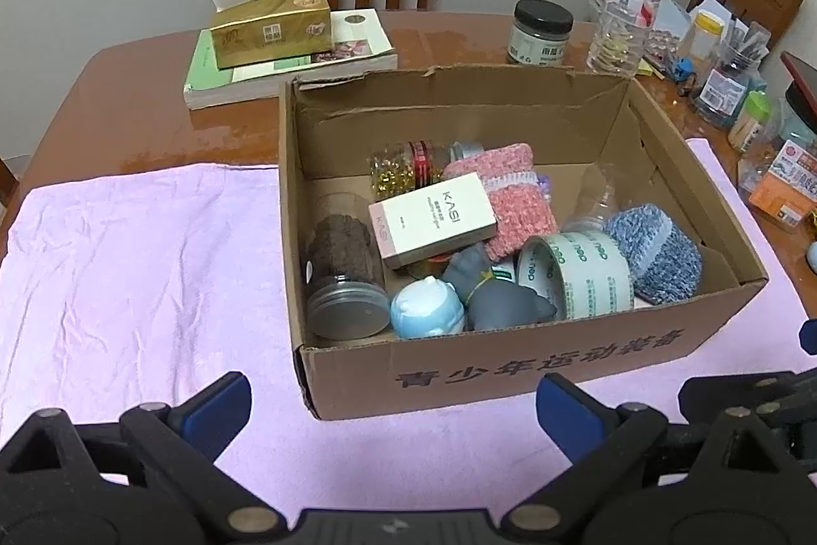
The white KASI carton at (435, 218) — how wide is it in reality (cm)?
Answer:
4.5 cm.
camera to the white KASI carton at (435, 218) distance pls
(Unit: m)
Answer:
0.308 m.
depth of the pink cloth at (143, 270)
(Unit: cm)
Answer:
34.0 cm.
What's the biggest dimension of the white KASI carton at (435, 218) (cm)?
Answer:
7.8 cm.
